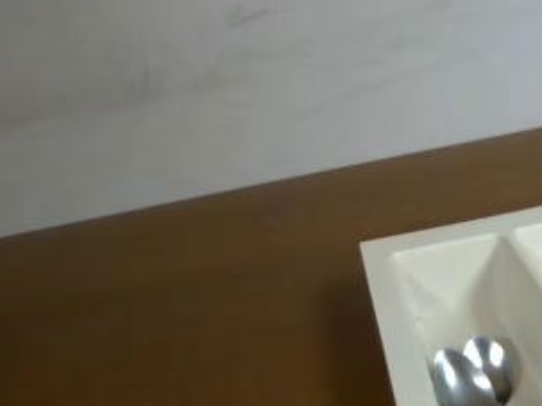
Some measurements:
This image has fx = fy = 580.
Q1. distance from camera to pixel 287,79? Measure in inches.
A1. Estimated at 23.3 in.

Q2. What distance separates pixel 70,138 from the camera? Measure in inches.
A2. Looks like 24.6 in.

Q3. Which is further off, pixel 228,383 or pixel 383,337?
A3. Pixel 228,383, by depth.

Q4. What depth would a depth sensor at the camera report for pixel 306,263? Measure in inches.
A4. Close to 18.5 in.

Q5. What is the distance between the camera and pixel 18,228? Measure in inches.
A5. It's roughly 26.1 in from the lens.

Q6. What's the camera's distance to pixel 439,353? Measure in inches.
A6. Maybe 12.3 in.

